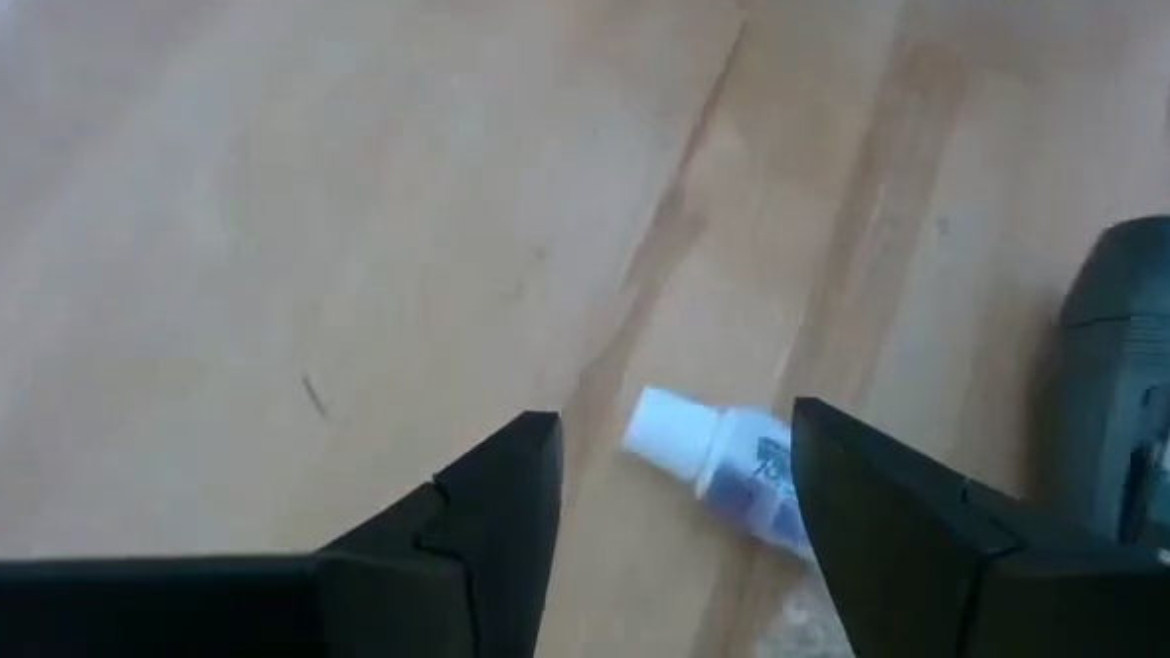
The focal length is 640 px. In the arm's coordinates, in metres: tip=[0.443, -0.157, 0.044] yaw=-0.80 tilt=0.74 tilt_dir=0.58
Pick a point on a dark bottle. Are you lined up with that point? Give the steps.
Dark bottle: pixel (1159, 411)
Spot straight below the gripper: (629, 457)
Gap right in the image ≈ 0.105 m
Gap up in the image ≈ 0.006 m
Image right, in the arm's axes = (cos(yaw), sin(yaw)) = (cos(-0.80), sin(-0.80)) = (0.697, -0.717)
Image up, in the arm's axes = (-sin(yaw), cos(yaw)) = (0.717, 0.697)
Move = gap right * image right + gap up * image up = 0.105 * (0.697, -0.717) + 0.006 * (0.717, 0.697) = (0.077, -0.071) m
New position = tip + move = (0.443, -0.157) + (0.077, -0.071) = (0.520, -0.228) m
Distance to move = sqrt(0.077^2 + (-0.071)^2) = 0.105 m
Lined up (within 0.02 m)? 0.105 >= 0.02, so no
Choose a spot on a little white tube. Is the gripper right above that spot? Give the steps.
Little white tube: pixel (724, 471)
Spot straight below the gripper: (629, 457)
Gap right in the image ≈ 0.018 m
Gap up in the image ≈ -0.004 m
Image right, in the arm's axes = (cos(yaw), sin(yaw)) = (cos(-0.80), sin(-0.80)) = (0.697, -0.717)
Image up, in the arm's axes = (-sin(yaw), cos(yaw)) = (0.717, 0.697)
Move = gap right * image right + gap up * image up = 0.018 * (0.697, -0.717) + (-0.004) * (0.717, 0.697) = (0.010, -0.016) m
New position = tip + move = (0.443, -0.157) + (0.010, -0.016) = (0.453, -0.173) m
Distance to move = sqrt(0.010^2 + (-0.016)^2) = 0.019 m
Lined up (within 0.02 m)? 0.019 < 0.02, so yes
